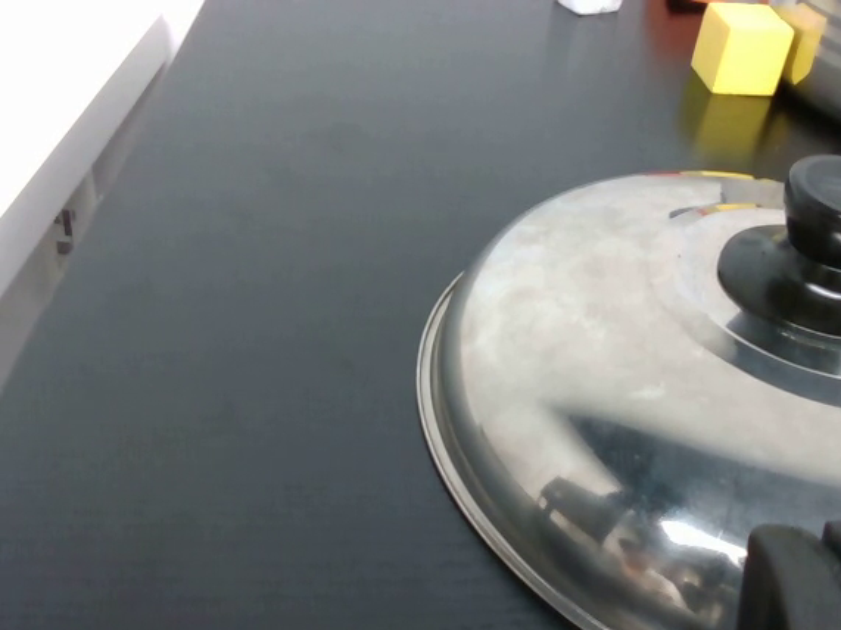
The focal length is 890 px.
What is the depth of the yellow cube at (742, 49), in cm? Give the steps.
True size: about 4.9 cm
Edge pixels: (699, 38), (784, 61)
Size in the image = sqrt((784 - 699)^2 + (61 - 38)^2) = 88 px
Distance = focal length * true size / size in the image = 890 * 4.9 / 88 = 49.6 cm
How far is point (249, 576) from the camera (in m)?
0.205
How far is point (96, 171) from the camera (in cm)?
52.4
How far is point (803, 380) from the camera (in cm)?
22.1
